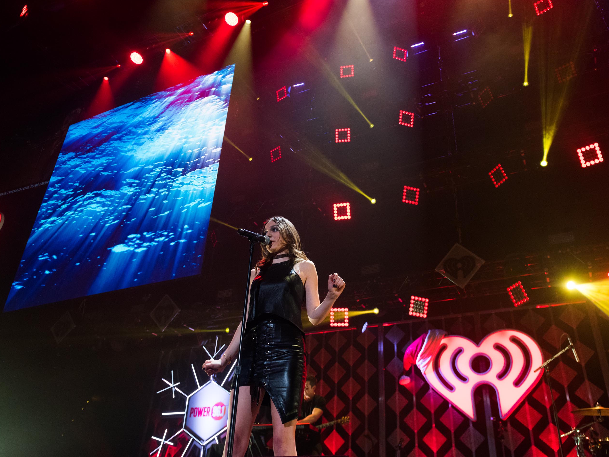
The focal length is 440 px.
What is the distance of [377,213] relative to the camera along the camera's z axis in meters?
7.45

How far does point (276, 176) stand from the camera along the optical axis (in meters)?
8.00

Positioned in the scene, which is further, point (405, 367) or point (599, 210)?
point (405, 367)

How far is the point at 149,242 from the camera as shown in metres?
4.59

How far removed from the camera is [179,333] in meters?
8.36

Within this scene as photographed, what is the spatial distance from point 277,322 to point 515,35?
5.20 m

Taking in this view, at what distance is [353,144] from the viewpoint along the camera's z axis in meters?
7.38

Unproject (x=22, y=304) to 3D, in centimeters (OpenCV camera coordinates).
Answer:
(-316, 86, 505)

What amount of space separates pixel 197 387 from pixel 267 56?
599 centimetres

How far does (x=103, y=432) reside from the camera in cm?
795

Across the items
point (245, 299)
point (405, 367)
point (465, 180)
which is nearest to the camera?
point (245, 299)

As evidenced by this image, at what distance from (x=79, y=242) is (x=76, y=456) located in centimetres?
467

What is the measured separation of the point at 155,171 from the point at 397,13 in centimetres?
357

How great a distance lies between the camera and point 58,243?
528 cm

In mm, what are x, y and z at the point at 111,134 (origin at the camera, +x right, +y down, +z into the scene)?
(-2476, -1207, 5725)

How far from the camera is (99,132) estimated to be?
5.92 m

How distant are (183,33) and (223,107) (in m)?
1.90

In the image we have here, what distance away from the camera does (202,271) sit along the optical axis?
8043mm

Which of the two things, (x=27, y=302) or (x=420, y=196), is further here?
(x=420, y=196)

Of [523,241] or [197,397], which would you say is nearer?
[523,241]

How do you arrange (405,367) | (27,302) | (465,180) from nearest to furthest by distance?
(27,302)
(465,180)
(405,367)

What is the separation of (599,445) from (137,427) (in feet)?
24.0

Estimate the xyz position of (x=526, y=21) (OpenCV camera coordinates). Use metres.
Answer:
(2.57, -2.40, 4.97)
